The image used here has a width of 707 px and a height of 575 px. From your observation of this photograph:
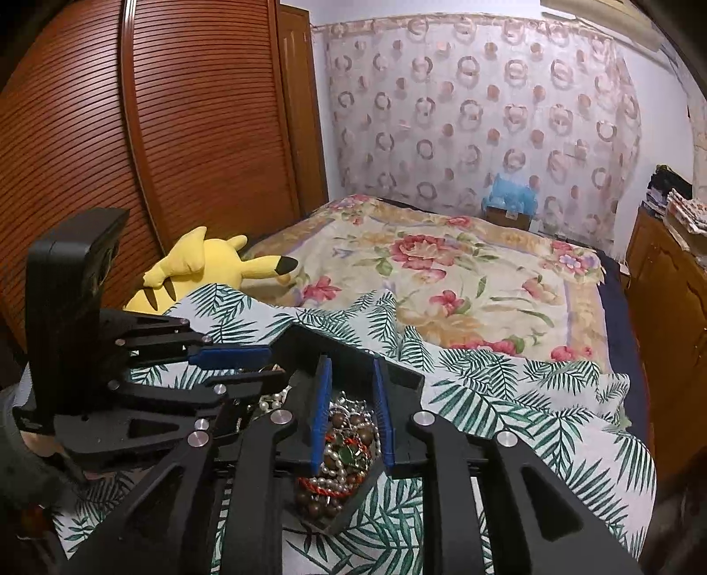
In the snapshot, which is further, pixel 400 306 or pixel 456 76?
pixel 456 76

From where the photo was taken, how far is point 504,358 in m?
0.528

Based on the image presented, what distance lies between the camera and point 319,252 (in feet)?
3.282

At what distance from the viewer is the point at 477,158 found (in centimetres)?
151.3

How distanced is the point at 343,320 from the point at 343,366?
14.32 inches

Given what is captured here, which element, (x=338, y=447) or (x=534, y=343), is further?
(x=534, y=343)

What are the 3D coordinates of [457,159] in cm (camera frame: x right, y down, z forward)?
(71.8, -95.1, 159.1)

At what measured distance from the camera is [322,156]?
2052 millimetres

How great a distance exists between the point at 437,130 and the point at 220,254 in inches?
64.38

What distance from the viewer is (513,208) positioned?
144.9cm

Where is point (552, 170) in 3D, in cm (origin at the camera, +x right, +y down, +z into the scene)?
(128.5, -82.6, 125.3)

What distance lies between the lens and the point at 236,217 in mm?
1029

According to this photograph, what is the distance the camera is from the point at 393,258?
3.174 feet

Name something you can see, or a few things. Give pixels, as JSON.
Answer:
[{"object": "green-stone necklace", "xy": [349, 454]}, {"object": "slatted wooden door", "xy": [133, 132]}]

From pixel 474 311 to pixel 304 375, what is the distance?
0.600 meters

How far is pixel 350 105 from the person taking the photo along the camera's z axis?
5.627ft

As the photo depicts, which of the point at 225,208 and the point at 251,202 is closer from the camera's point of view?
the point at 225,208

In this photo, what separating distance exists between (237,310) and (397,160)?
6.111 feet
